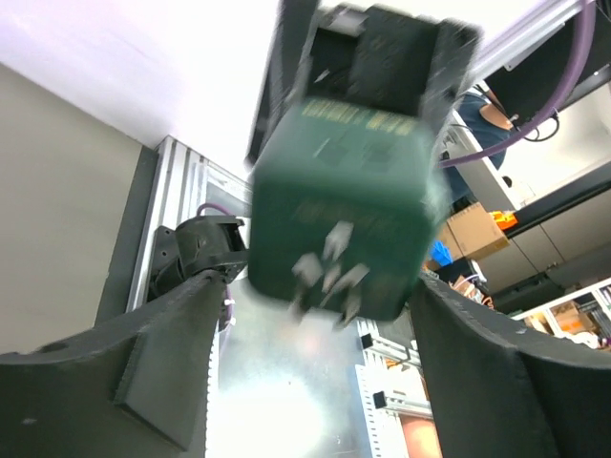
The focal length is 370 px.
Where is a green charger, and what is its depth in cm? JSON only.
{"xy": [350, 197], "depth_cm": 10.4}
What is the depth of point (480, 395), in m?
0.08
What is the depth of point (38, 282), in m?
0.40
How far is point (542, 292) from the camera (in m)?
3.57
